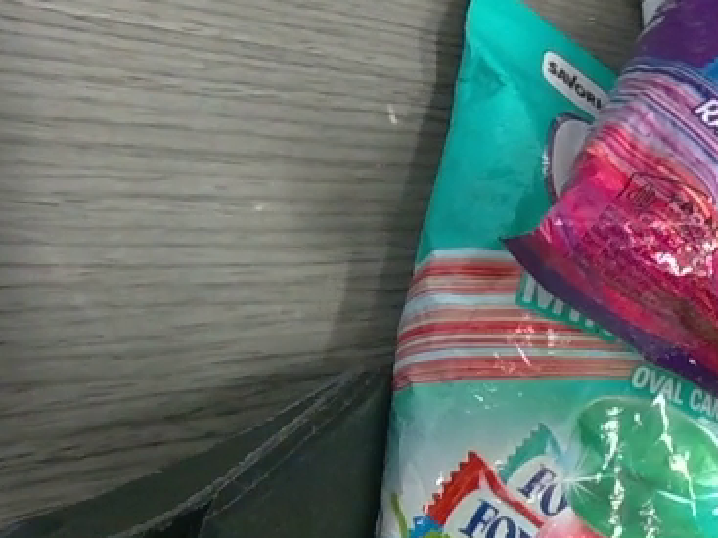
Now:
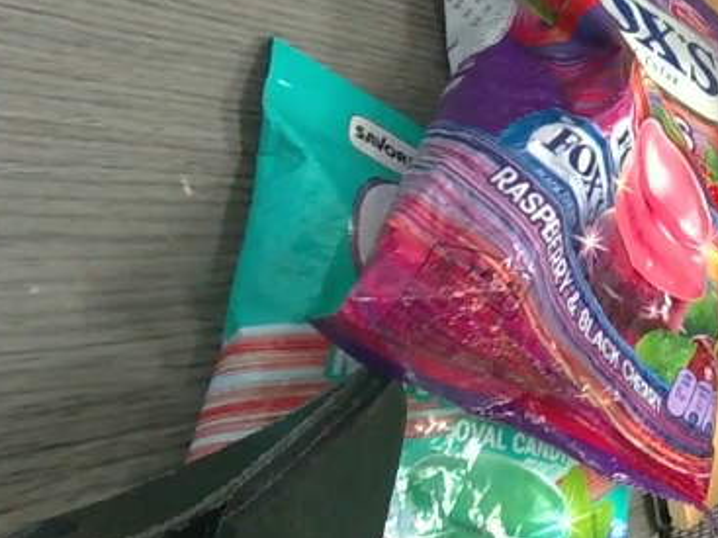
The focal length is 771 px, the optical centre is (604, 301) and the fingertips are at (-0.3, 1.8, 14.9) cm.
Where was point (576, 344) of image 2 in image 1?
out of view
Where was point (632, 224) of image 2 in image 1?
out of view
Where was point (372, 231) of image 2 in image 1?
[566, 162]
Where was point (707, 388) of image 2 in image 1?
out of view
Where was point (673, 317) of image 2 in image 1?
out of view
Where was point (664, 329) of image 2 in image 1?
out of view
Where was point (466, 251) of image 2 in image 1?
[667, 182]
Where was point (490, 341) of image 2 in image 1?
[683, 280]
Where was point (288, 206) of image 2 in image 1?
[485, 132]
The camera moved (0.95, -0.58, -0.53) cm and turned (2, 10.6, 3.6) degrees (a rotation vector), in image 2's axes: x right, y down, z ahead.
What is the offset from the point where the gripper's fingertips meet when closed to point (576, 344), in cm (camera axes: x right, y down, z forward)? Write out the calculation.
In image 1: out of view, so can't triangulate
Depth by eye ≈ 15.5 cm
Right of the camera = (x − centre x) × depth ÷ focal length = (576 − 604) × 15.5 ÷ 771 = -0.6 cm
Down from the camera = (y − centre y) × depth ÷ focal length = (344 − 301) × 15.5 ÷ 771 = 0.9 cm
From the fingertips = (right, down, depth) − fingertips = (-0.6, 0.9, 15.5) − (-0.3, 1.8, 14.9) = (-0.3, -0.9, 0.6) cm
Between the fingers? maybe
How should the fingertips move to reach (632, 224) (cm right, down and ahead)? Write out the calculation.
In image 1: out of view, so can't triangulate
Depth by eye ≈ 17.2 cm
Right of the camera = (x − centre x) × depth ÷ focal length = (632 − 604) × 17.2 ÷ 771 = 0.6 cm
Down from the camera = (y − centre y) × depth ÷ focal length = (224 − 301) × 17.2 ÷ 771 = -1.7 cm
From the fingertips = (right, down, depth) − fingertips = (0.6, -1.7, 17.2) − (-0.3, 1.8, 14.9) = (0.9, -3.5, 2.3) cm
Between the fingers? no
